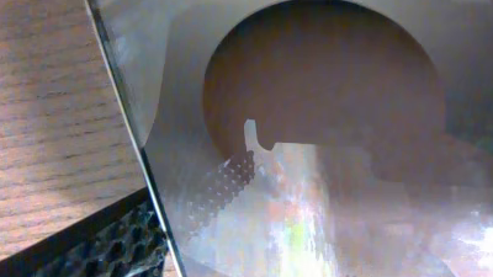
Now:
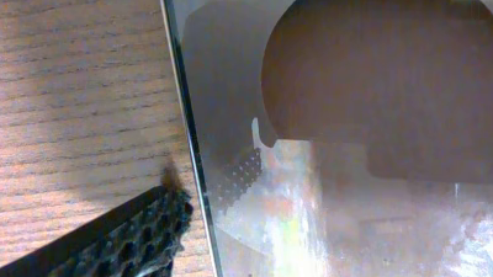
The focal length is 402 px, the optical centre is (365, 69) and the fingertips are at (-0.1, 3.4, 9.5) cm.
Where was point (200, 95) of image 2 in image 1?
[143, 121]
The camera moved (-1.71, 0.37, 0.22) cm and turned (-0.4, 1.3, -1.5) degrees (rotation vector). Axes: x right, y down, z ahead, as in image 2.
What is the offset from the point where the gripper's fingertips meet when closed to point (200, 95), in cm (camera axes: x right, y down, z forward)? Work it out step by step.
Match in image 1: (143, 121)
Lens distortion: small
Corrected for the turn = (143, 121) rotated by (0.4, -1.3, 1.5) degrees = (130, 113)
Parallax in x = 130 - 200 = -70 px
Pixels from centre = 130 - 365 = -235 px
Depth = (focal length × move right - pixels from centre × move ahead) / parallax = (402 × (-1.71) - (-235) × 0.22) / (-70) = (-687.42 - (-51.7)) / (-70) = -635.72 / (-70) = 9.1 cm
Right of the camera = (x - centre x) × depth / focal length = (200 - 365) × 9.1 / 402 = -3.7 cm
Down from the camera = (y - centre y) × depth / focal length = (95 - 69) × 9.1 / 402 = 0.6 cm
From the fingertips = (right, down, depth) - fingertips = (-3.7, 0.6, 9.1) - (-0.1, 3.4, 9.5) = (-3.6, -2.8, -0.4) cm
Would the fingertips close on that exact spot? no
